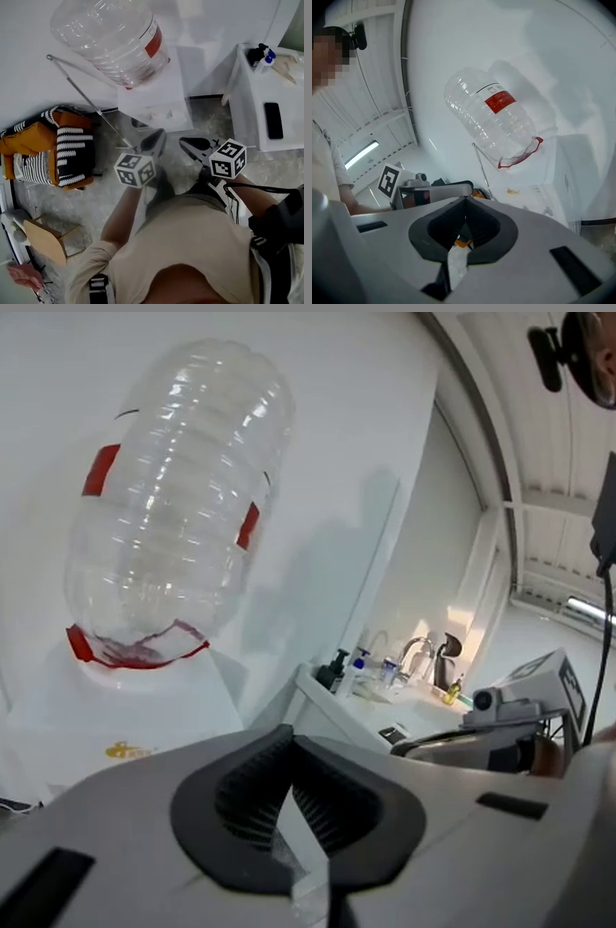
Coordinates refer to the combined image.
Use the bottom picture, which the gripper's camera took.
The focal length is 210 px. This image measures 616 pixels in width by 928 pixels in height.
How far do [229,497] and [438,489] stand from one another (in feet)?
4.807

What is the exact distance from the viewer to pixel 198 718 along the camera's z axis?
23.8 cm

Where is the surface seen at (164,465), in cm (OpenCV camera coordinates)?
(-15.0, -17.1, 17.1)

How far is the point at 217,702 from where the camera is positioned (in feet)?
0.941

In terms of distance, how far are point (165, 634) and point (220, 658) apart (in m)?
0.254

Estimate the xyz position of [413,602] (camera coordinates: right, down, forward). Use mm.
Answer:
(684, -118, 1307)

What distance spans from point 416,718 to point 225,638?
0.675 meters

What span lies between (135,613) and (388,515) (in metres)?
0.795

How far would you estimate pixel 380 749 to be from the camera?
0.419 meters

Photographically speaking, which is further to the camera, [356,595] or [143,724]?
[356,595]

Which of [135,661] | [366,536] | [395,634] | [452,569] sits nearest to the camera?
[135,661]

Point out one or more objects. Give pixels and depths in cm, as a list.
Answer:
- bottle (183, 521): 20.8 cm

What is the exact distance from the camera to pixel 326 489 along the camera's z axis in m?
0.536

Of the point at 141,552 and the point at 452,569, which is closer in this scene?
the point at 141,552

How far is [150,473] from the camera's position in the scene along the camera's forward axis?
165mm

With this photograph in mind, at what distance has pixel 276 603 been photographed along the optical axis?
554 millimetres

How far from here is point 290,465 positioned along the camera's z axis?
0.459 meters

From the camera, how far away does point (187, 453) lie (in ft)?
0.596
